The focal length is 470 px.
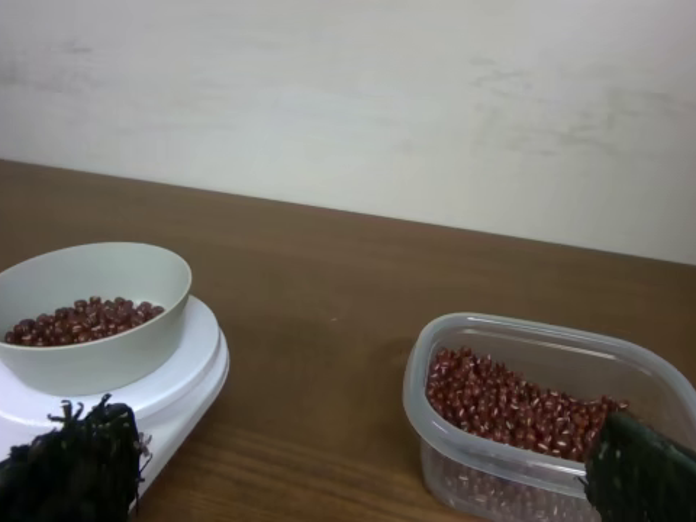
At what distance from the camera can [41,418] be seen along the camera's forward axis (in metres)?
0.271

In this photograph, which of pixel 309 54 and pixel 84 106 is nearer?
pixel 309 54

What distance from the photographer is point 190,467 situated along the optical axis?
28.7 centimetres

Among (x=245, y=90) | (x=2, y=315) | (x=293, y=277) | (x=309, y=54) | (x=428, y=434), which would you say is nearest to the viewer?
(x=428, y=434)

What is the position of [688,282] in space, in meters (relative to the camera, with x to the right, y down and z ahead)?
(0.399, 0.025, 0.529)

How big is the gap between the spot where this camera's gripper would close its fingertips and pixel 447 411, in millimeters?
182

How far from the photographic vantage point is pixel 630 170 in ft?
1.762

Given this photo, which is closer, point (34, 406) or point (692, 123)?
point (34, 406)

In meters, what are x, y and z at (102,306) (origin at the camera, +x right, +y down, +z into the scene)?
(-0.173, 0.032, 0.340)

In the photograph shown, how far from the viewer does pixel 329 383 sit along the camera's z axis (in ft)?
1.170

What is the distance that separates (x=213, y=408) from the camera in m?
0.330

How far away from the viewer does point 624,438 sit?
0.084 metres

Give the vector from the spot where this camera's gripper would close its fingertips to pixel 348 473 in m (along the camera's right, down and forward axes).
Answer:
(-0.004, 0.095, 0.193)

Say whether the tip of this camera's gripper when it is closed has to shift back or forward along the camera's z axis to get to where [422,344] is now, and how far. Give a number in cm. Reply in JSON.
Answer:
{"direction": "forward", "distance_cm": 18.7}

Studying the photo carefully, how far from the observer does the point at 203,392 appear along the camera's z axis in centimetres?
31.0

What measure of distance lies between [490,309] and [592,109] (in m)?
0.267

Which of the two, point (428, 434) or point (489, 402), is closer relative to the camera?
point (428, 434)

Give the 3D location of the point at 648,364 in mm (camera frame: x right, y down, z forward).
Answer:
(184, 64, 277)

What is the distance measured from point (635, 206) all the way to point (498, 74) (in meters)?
0.233

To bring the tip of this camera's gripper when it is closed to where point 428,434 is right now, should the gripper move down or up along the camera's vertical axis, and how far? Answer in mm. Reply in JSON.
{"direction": "down", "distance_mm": 50}

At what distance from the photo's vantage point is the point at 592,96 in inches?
20.17

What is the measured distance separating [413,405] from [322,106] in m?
0.449

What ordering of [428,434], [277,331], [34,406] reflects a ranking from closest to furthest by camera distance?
1. [428,434]
2. [34,406]
3. [277,331]

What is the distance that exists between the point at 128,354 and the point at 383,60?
1.429 feet

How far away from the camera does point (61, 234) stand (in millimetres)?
543

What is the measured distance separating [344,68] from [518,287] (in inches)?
12.92

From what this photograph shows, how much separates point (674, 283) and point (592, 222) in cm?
11.6
